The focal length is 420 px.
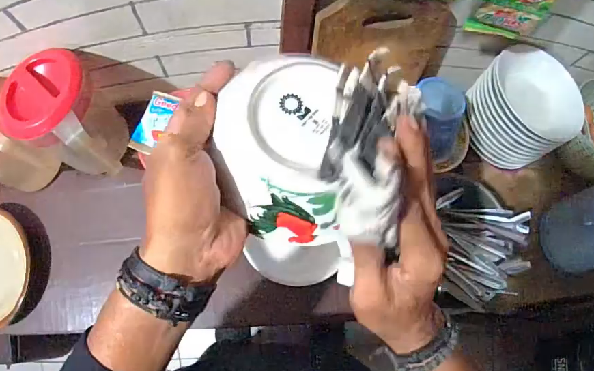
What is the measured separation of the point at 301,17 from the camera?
1.556ft

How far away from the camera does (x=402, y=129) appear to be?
0.280 metres

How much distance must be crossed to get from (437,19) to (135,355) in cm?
49.3

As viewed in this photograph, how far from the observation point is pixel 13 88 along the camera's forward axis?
44.5 centimetres

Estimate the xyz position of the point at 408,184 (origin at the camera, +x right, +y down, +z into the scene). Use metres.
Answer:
(0.075, -0.002, 0.278)

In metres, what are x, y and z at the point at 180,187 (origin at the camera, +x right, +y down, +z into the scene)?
(-0.071, 0.000, 0.252)

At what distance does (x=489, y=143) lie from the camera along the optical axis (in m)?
0.608

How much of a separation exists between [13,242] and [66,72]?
330 mm

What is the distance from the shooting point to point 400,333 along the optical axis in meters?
0.308

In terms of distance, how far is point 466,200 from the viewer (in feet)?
1.977

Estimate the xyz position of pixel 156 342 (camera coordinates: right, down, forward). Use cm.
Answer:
(-10.1, 10.9, 27.3)

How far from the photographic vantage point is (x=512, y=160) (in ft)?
1.980

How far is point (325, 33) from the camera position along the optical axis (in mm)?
477

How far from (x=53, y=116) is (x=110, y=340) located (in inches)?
12.97

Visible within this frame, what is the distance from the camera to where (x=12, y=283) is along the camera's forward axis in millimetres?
570
